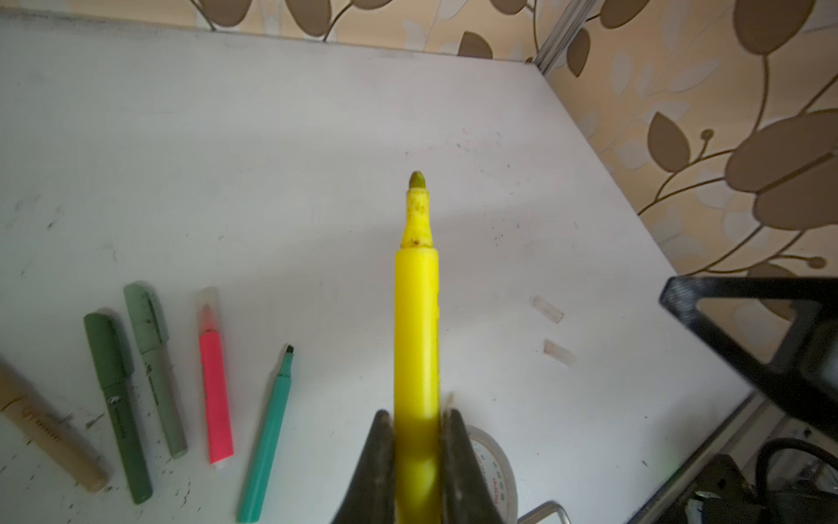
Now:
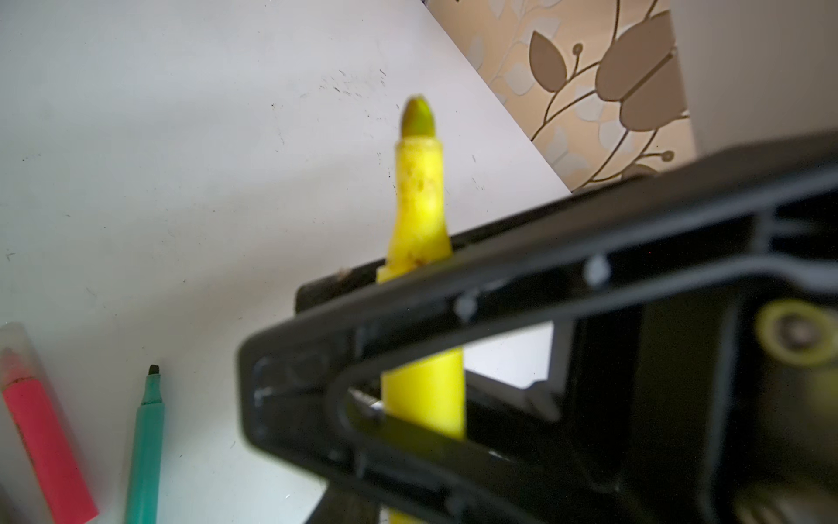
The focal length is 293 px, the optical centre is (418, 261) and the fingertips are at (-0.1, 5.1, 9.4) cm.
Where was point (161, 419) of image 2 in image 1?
[287, 390]
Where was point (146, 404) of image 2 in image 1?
[280, 375]
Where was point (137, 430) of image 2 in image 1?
[271, 394]
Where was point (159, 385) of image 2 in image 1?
[291, 363]
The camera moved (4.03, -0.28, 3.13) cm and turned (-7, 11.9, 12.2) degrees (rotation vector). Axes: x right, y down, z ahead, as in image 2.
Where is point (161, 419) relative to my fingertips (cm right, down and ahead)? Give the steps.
Match in image 1: (287, 390)
Lens distortion: small
With the camera's turn undone = (287, 390) rotated by (7, -11.9, -12.2) degrees = (246, 393)
Disparity in x = 246 - 161 = 85 px
Pixels from centre = 246 - 418 = -172 px
Depth = (focal length * move right - pixels from centre * move ahead) / disparity = (293 * 4.03 - (-172) * 3.13) / 85 = (1180.79 - (-538.36)) / 85 = 1719.15 / 85 = 20.2 cm
Right of the camera ~ -17.8 cm
Down from the camera ~ 10.2 cm
Offset = (right, down, depth) - fingertips = (-17.8, 10.2, 20.2) - (-0.1, 5.1, 9.4) = (-17.7, 5.1, 10.8) cm
Between the fingers? no
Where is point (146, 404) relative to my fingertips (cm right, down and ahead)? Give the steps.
Match in image 1: (280, 375)
Lens distortion: small
With the camera's turn undone = (280, 375) rotated by (7, -11.9, -12.2) degrees = (233, 381)
Disparity in x = 233 - 146 = 87 px
Pixels from centre = 233 - 418 = -185 px
Depth = (focal length * move right - pixels from centre * move ahead) / disparity = (293 * 4.03 - (-185) * 3.13) / 87 = (1180.79 - (-579.05)) / 87 = 1759.84 / 87 = 20.2 cm
Right of the camera ~ -18.8 cm
Down from the camera ~ 9.2 cm
Offset = (right, down, depth) - fingertips = (-18.8, 9.2, 20.2) - (-0.1, 5.1, 9.4) = (-18.7, 4.1, 10.8) cm
Between the fingers? no
